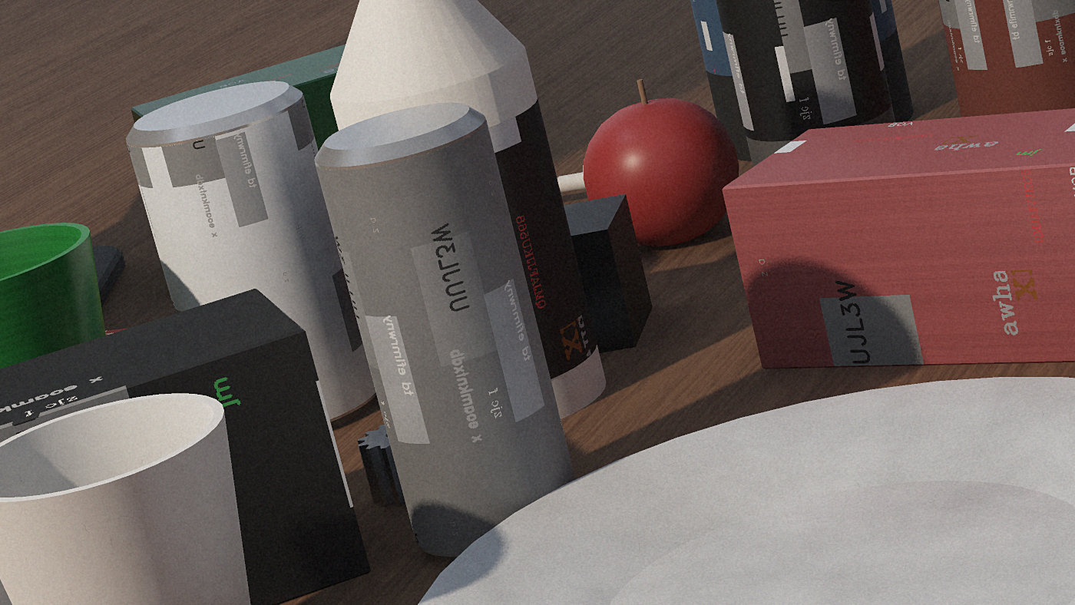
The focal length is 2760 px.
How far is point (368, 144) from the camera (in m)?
0.813
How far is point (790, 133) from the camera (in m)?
1.090
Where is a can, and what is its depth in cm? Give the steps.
Location: (444, 319)
Endpoints: (392, 111), (502, 521)
Apparent size = √((502 − 392)² + (521 − 111)²) = 424 px
True size ≈ 12.9 cm
Depth = focal length × true size / apparent size = 2760 × 12.9 / 424 = 84.0 cm
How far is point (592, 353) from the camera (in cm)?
97.1
